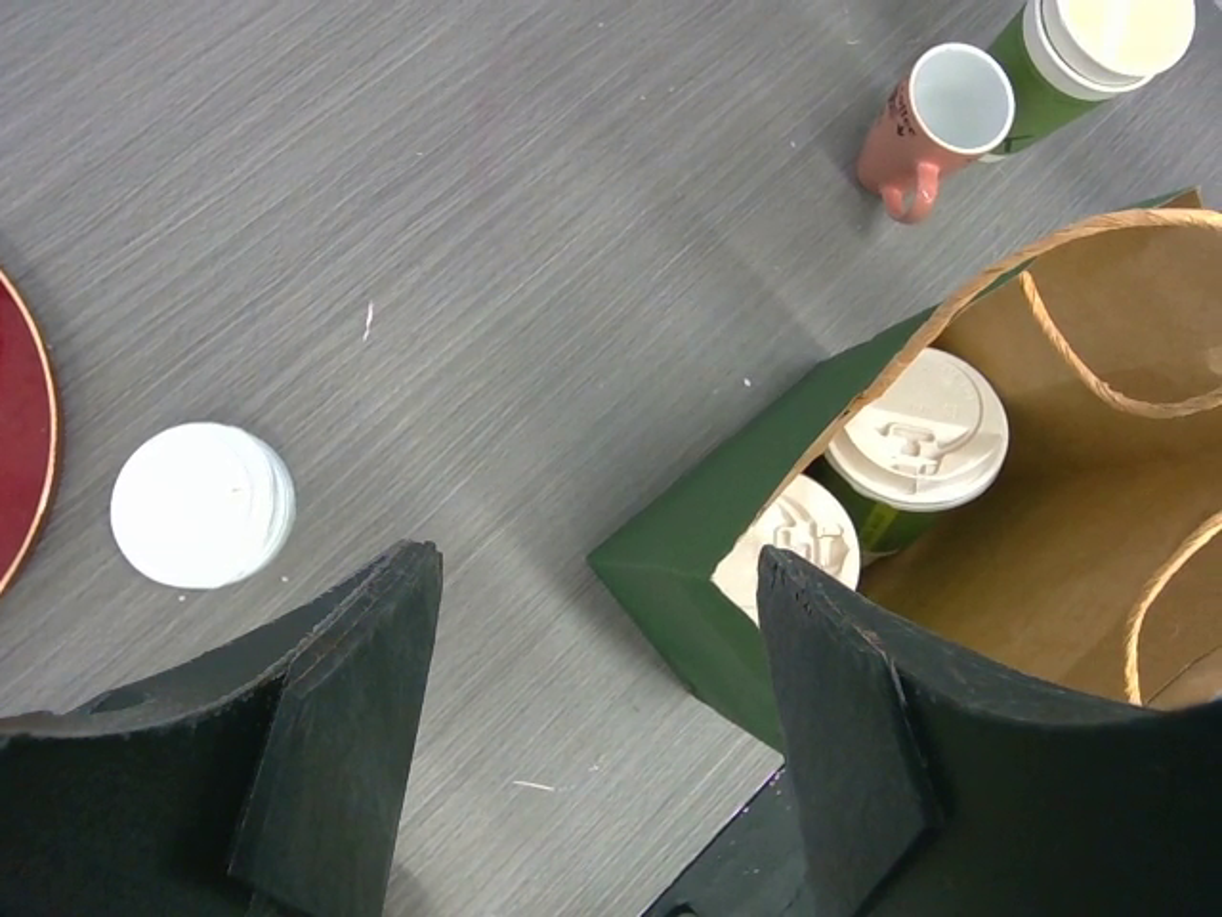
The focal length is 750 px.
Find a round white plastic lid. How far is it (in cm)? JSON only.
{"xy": [201, 501], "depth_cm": 39.5}
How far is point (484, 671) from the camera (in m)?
0.440
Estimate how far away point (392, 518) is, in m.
0.442
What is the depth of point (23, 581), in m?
0.405
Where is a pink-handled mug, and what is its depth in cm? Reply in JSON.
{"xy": [948, 113], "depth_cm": 45.3}
